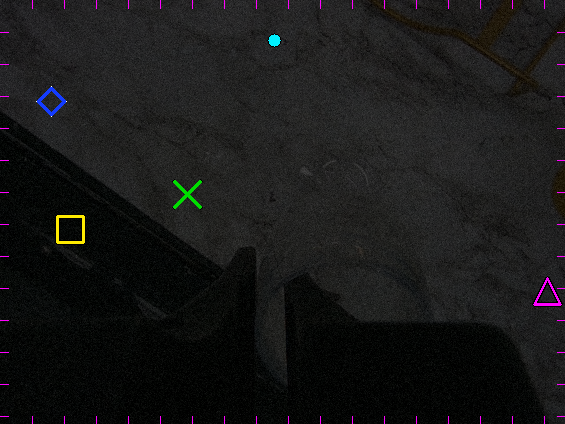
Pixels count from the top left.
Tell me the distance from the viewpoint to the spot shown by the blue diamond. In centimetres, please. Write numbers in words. Thirty-three centimetres
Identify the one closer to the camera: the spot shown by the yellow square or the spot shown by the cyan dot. The spot shown by the cyan dot
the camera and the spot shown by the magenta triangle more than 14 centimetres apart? Yes
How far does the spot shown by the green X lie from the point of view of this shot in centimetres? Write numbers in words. Thirty-four centimetres
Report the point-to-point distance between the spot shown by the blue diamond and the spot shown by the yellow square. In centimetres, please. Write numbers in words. Thirteen centimetres
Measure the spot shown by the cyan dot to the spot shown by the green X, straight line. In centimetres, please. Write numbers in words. Sixteen centimetres
